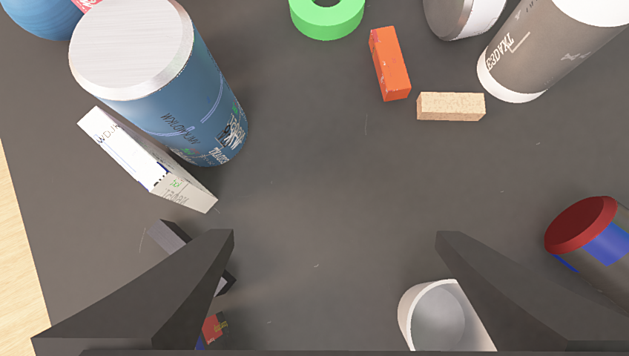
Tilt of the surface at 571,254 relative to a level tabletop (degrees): 71
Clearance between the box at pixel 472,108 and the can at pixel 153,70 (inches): 5.8
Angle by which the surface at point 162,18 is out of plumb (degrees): 90
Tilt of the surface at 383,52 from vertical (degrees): 90
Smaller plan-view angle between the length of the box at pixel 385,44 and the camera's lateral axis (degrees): 80
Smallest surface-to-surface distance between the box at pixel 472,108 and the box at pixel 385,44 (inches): 0.3
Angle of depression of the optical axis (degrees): 75
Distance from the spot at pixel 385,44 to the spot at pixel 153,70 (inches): 7.6
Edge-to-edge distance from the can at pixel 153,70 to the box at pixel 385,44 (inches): 4.8
